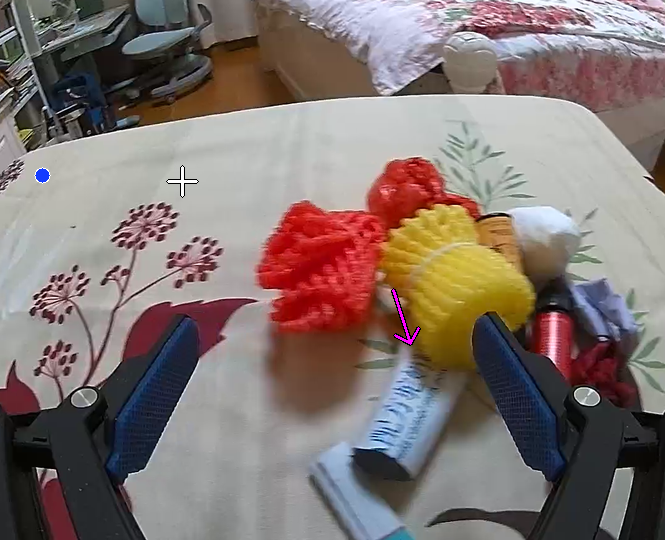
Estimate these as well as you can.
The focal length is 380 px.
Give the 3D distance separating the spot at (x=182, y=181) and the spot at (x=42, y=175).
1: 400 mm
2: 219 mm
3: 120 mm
2
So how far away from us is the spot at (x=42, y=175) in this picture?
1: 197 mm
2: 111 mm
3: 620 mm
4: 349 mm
4
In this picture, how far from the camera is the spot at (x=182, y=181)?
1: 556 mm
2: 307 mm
2
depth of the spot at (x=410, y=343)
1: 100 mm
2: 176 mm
2
